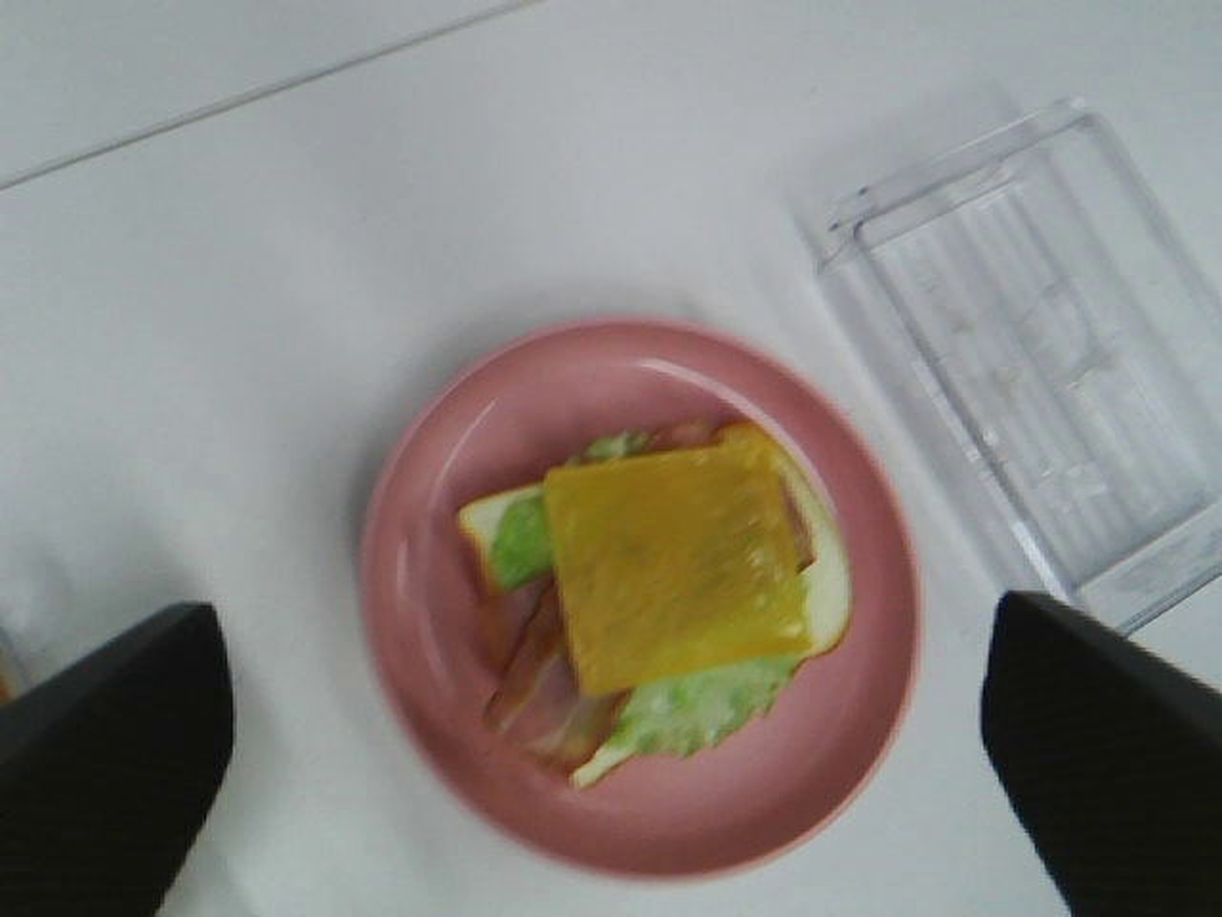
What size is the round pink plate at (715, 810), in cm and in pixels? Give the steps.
Actual span ≈ 20.3 cm
Opposite edges: (515, 345), (769, 853)
Span in the image = √((769 − 515)² + (853 − 345)²) = 568 px
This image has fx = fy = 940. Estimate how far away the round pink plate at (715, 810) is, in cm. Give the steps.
Distance = focal length × actual span / span in the image = 940 × 20.3 / 568 = 33.6 cm
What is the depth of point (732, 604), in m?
0.339
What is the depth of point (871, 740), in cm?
35.0
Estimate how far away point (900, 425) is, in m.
0.407
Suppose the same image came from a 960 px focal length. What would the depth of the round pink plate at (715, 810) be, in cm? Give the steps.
Distance = focal length × actual span / span in the image = 960 × 20.3 / 568 = 34.3 cm
